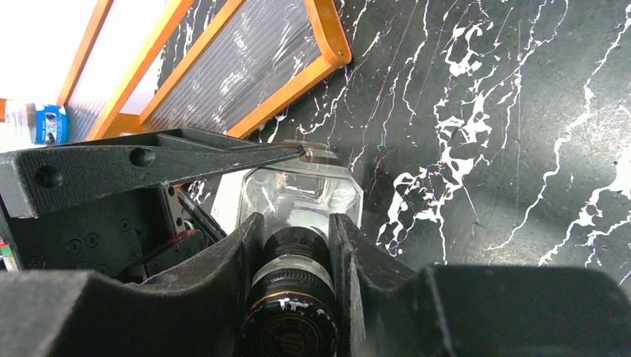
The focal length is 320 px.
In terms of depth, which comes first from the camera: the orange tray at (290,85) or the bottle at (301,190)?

bottle

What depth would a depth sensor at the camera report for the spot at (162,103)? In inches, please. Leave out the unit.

24.3

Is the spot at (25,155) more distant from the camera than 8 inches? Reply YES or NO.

NO

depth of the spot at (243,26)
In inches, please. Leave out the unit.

17.7

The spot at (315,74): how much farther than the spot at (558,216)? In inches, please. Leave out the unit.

4.4

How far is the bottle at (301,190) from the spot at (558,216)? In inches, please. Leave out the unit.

7.3

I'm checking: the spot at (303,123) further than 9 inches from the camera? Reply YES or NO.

YES

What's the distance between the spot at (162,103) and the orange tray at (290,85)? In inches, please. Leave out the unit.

14.6

